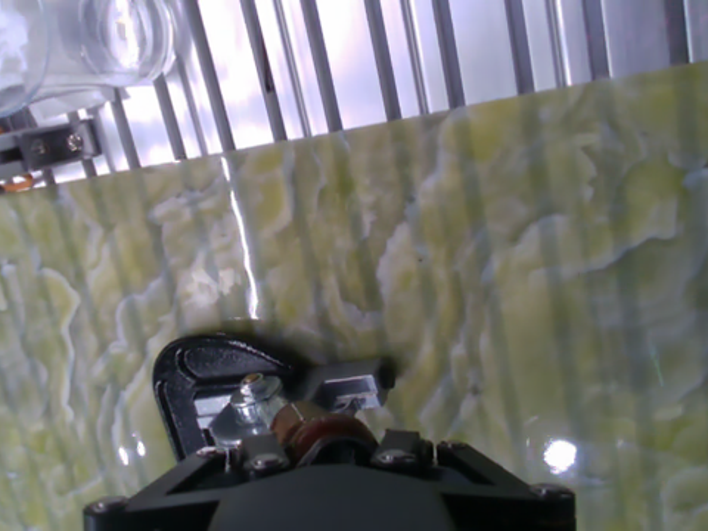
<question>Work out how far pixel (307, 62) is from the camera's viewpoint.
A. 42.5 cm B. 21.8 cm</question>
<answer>A</answer>
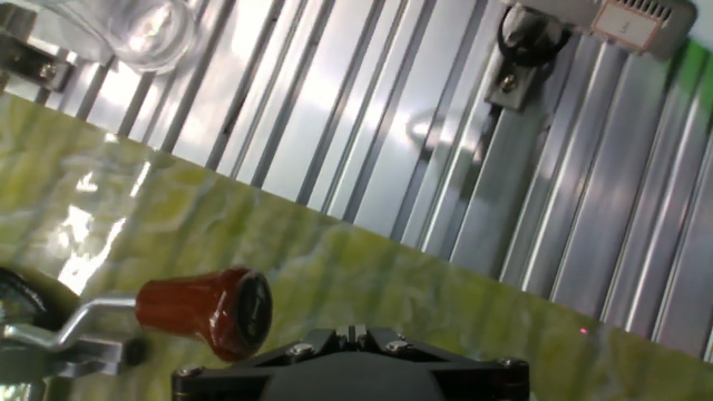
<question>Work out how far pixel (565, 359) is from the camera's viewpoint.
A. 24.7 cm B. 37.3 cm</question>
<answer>B</answer>
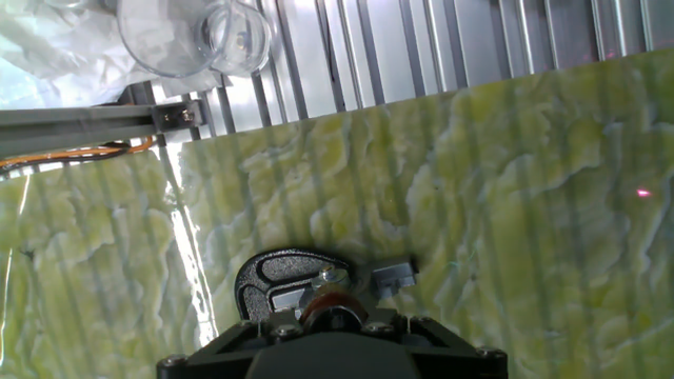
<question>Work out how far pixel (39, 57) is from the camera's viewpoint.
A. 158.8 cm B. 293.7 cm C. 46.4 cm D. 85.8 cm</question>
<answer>C</answer>
